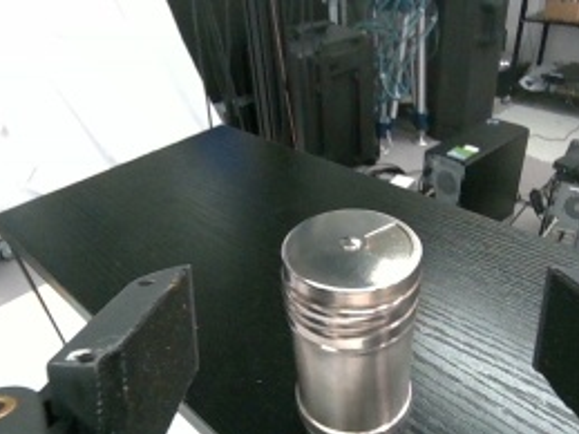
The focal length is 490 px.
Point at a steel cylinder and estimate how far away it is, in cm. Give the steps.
Pixel: (352, 336)
Opposite edges: (293, 337), (412, 337)
Span in pixels = 412 - 293 = 119 px
True span ~ 3.6 cm
Distance = focal length * true span / span in pixels = 490 * 3.6 / 119 = 14.8 cm
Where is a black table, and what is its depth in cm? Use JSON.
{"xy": [184, 191], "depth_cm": 34.4}
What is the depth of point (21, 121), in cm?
156.7
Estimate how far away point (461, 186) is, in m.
1.579
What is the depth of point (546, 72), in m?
2.745
